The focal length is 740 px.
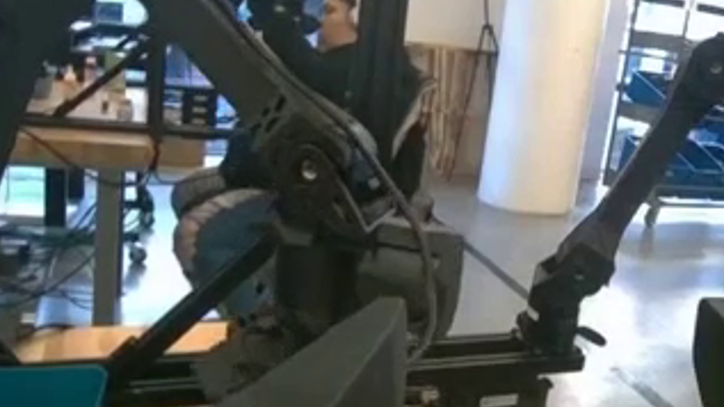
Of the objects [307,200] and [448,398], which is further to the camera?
[448,398]

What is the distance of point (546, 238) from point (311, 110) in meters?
4.23

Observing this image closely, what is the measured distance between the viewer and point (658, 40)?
507.1 cm

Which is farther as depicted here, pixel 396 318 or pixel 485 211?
pixel 485 211

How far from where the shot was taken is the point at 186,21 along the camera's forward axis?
514 millimetres

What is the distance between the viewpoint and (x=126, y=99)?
7.240 feet

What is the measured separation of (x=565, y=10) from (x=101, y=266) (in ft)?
11.64

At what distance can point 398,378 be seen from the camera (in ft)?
0.32

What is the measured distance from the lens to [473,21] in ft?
16.41

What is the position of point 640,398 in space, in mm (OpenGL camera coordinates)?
(1040, -734, -2635)

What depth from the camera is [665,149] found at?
75.7 cm

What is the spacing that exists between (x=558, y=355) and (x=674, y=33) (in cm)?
494.9

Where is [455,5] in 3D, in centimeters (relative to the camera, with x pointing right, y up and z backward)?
(64.1, 133.4, -495.9)

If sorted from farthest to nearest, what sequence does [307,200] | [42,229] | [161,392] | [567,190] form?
1. [567,190]
2. [42,229]
3. [161,392]
4. [307,200]

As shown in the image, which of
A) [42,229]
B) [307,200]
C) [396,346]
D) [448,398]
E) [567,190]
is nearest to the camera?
[396,346]

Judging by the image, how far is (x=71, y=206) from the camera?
11.132 feet

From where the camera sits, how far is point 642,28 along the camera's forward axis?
508.1cm

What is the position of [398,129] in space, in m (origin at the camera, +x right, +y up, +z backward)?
(0.037, 0.070, -0.705)

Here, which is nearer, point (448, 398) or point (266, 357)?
point (266, 357)

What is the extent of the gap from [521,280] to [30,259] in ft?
7.12

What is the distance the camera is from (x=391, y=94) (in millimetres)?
693

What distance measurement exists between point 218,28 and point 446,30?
466.1cm

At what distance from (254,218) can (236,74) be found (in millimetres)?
1785
